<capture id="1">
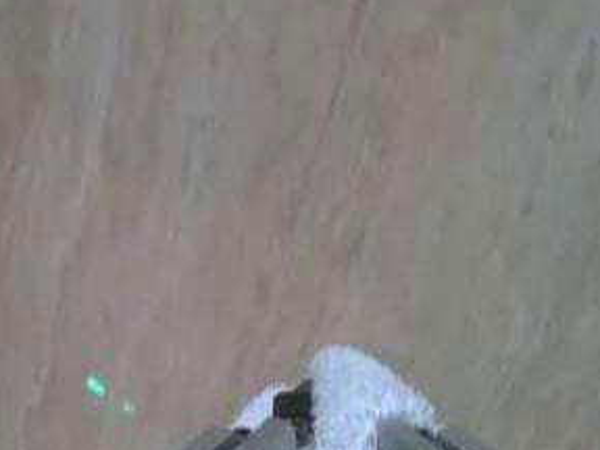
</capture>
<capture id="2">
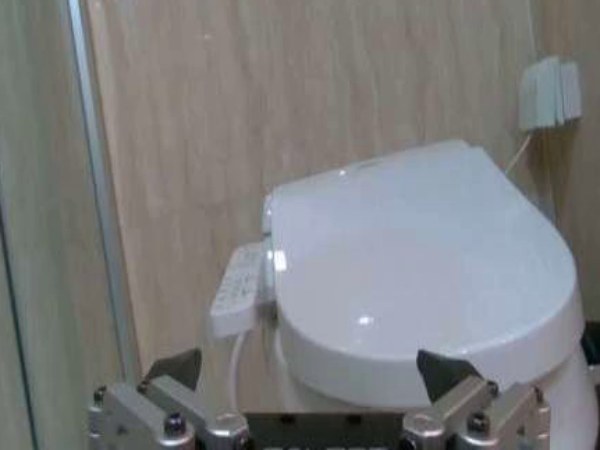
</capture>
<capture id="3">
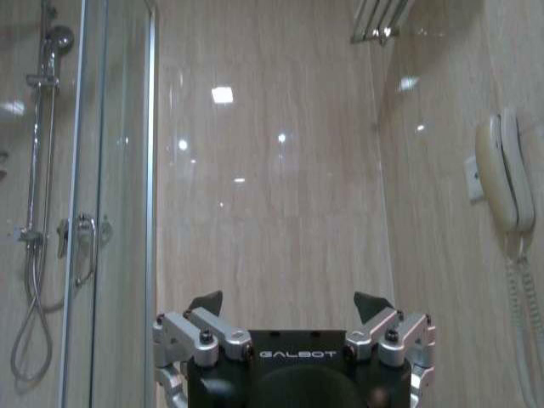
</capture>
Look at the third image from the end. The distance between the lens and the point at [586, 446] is 0.23 metres.
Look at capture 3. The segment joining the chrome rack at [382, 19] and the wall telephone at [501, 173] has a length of 0.63 metres.
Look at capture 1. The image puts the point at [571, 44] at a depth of 0.21 metres.
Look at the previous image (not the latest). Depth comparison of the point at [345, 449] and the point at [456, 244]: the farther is the point at [456, 244].
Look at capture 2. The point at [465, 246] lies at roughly 0.52 metres from the camera.
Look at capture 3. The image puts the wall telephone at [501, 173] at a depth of 0.58 metres.
